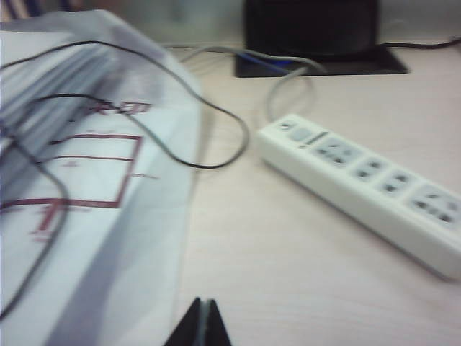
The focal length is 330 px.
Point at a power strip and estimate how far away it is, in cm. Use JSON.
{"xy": [410, 210], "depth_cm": 23.0}
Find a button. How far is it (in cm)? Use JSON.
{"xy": [301, 133], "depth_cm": 31.0}
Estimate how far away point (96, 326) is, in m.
0.202
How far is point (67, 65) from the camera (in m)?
0.340
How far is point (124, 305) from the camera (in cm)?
21.4
